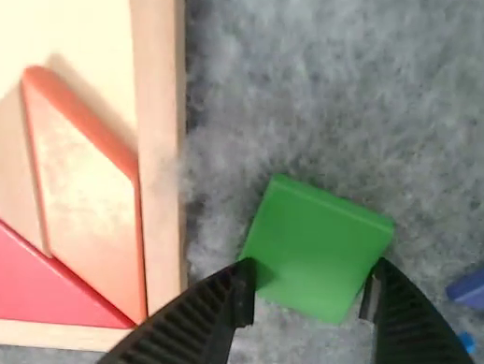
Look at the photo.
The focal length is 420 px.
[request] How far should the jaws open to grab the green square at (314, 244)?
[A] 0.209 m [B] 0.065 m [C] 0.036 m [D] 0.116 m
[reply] C
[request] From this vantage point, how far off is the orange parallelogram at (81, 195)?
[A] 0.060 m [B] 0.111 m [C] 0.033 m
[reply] B
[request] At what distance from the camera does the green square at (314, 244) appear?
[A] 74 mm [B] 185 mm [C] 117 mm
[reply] C
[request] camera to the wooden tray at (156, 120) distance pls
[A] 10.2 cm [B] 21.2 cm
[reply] A
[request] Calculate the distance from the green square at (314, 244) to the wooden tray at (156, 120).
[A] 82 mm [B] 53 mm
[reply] B
